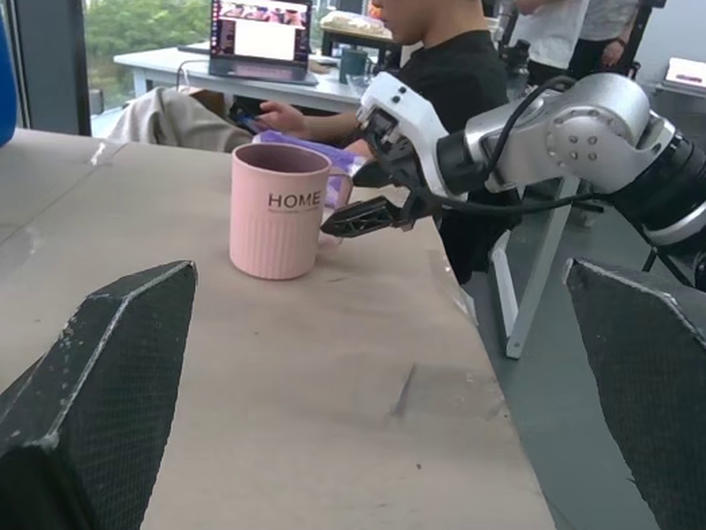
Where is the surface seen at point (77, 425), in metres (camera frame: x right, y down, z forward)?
(-0.031, 0.018, 0.059)

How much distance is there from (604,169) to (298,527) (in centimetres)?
28.4

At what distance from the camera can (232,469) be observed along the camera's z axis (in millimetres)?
268

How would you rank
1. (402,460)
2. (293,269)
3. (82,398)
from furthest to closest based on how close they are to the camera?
(293,269) > (402,460) > (82,398)

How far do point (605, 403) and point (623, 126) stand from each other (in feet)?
0.953

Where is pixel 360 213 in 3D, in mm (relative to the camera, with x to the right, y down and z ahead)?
(6, -43, 449)

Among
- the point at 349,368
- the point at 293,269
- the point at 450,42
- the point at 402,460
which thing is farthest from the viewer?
the point at 450,42

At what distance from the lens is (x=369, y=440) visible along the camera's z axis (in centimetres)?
30.1

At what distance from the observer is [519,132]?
0.365m

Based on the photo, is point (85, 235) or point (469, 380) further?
point (85, 235)

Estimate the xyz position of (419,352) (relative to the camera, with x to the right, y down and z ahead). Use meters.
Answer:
(0.047, 0.061, 0.379)

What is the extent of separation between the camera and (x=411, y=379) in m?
0.353

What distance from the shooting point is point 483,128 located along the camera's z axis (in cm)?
38.5

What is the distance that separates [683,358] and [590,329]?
0.028 meters

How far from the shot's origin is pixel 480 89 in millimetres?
847

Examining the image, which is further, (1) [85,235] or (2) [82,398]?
(1) [85,235]

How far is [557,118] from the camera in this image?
0.344m

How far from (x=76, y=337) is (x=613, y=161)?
35.3cm

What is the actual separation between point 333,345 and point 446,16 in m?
0.720

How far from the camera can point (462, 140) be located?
393 mm

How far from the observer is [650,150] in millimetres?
342

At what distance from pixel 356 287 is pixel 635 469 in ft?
1.193

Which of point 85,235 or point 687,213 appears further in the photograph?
point 85,235
